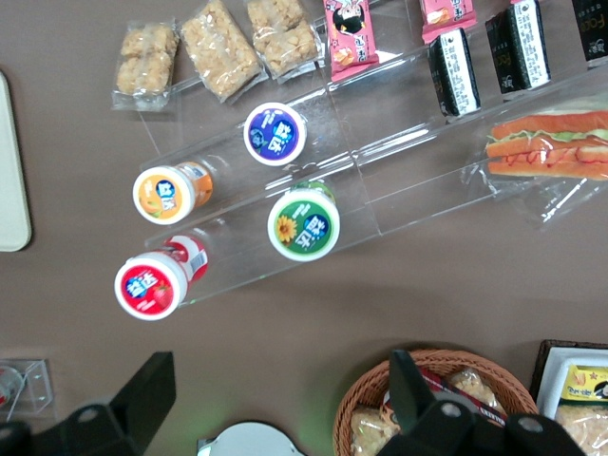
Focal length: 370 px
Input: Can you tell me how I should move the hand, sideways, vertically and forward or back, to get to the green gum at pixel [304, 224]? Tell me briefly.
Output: Go 0.2 inches to the right, 1.6 inches up and 5.0 inches forward.
